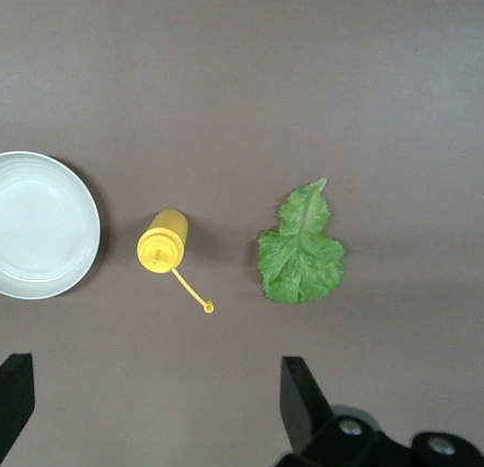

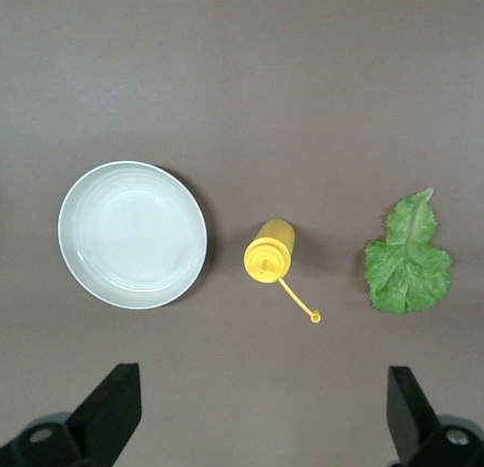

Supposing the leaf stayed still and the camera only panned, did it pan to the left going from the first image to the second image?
yes
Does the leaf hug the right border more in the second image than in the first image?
yes
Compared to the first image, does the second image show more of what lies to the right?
no
